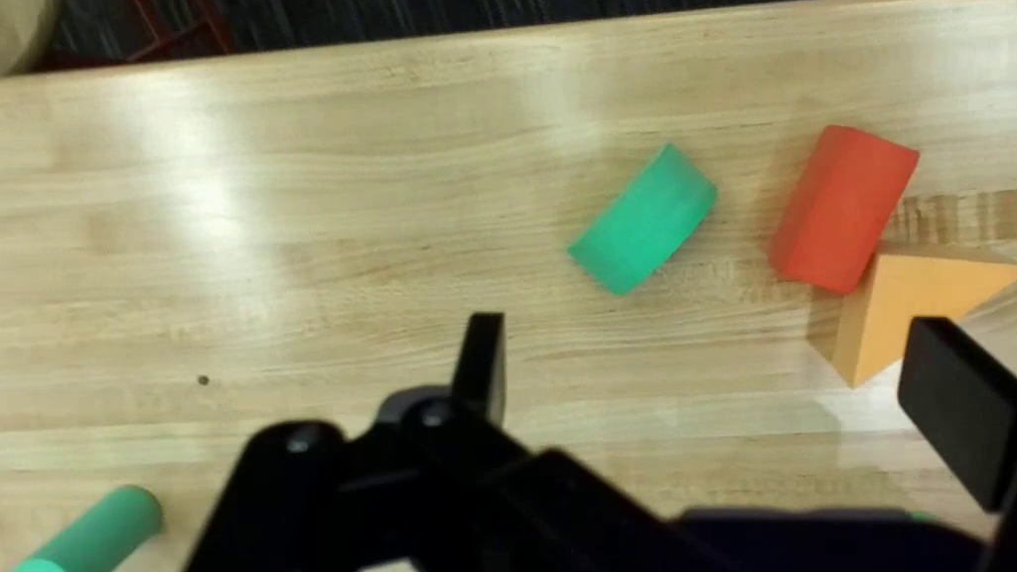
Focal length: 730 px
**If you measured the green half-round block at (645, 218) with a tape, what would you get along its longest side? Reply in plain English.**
Tip to tip, the green half-round block at (645, 218) measures about 77 mm.

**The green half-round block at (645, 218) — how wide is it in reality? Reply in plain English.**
The green half-round block at (645, 218) is roughly 39 mm across.

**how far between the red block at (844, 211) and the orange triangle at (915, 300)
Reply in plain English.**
A straight line from the red block at (844, 211) to the orange triangle would be 58 mm long.

